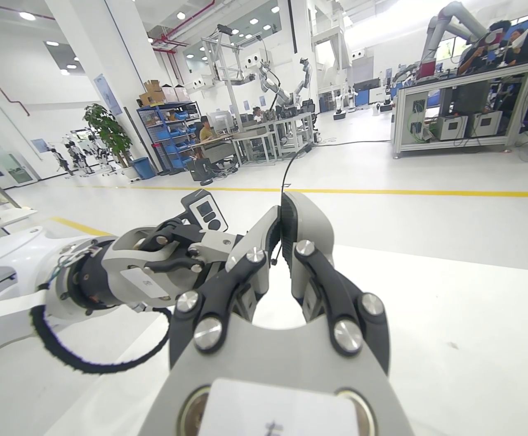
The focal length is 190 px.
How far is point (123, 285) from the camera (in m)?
0.156
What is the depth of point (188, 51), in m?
5.634
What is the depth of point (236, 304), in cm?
7.2
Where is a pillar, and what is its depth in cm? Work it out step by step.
Position in the image: (105, 34)
Edge pixels: (90, 81), (151, 47)
Apparent size = √((151 - 90)² + (81 - 47)²) = 70 px
Physical size ≈ 145.6 cm
Depth = focal length × physical size / apparent size = 190 × 145.6 / 70 = 395.2 cm
